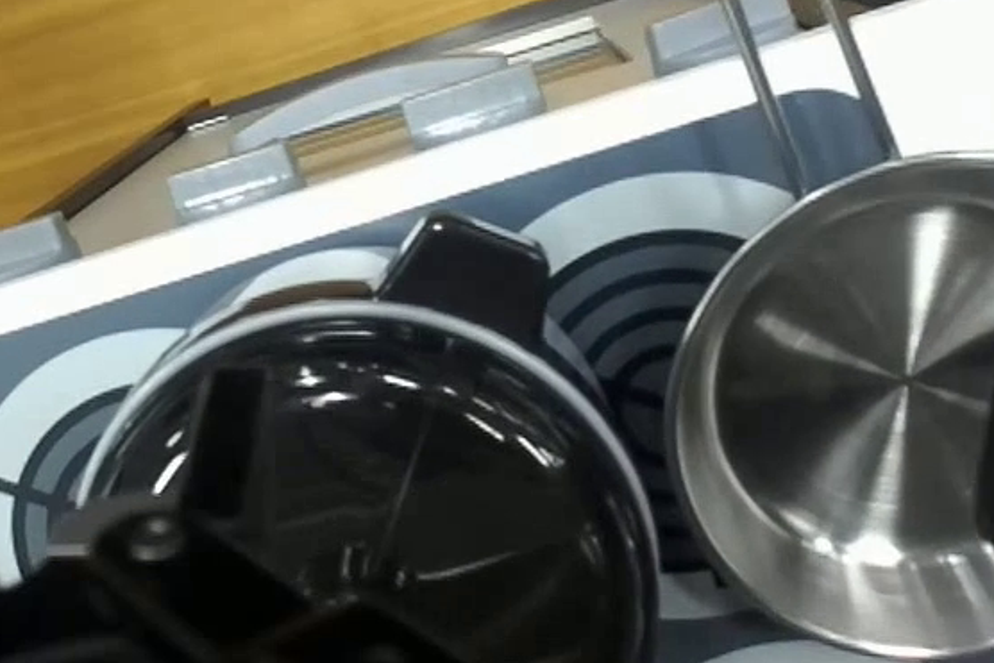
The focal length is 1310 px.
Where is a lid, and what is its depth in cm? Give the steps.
Location: (410, 472)
Edges: (187, 353), (656, 574)
Size in the image = √((656 − 187)² + (574 − 353)²) = 518 px
Real size ≈ 10.4 cm
Depth = focal length × real size / size in the image = 1310 × 10.4 / 518 = 26.3 cm
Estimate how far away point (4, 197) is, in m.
0.857
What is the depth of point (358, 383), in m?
0.258
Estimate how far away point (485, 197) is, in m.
0.310
